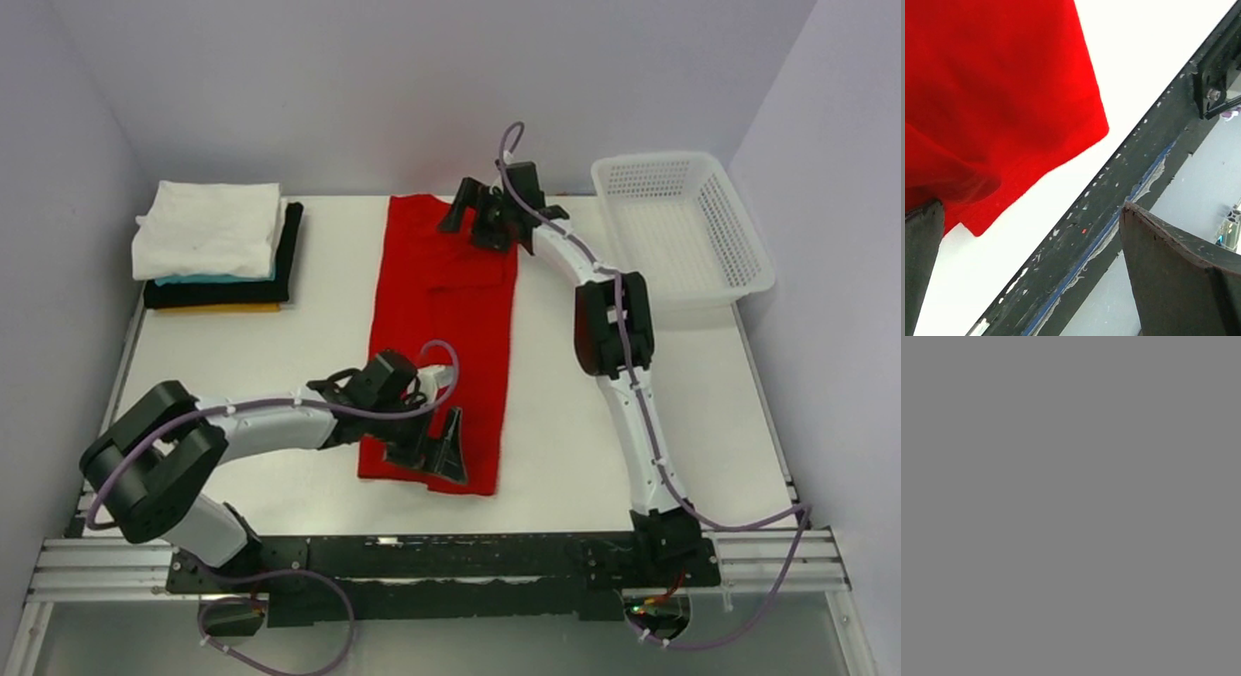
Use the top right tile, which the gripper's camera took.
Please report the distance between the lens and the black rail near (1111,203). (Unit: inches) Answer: 11.0
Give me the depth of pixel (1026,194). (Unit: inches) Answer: 7.6
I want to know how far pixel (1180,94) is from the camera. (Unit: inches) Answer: 11.7
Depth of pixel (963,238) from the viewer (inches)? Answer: 6.6
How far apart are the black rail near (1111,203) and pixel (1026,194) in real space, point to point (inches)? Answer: 4.2
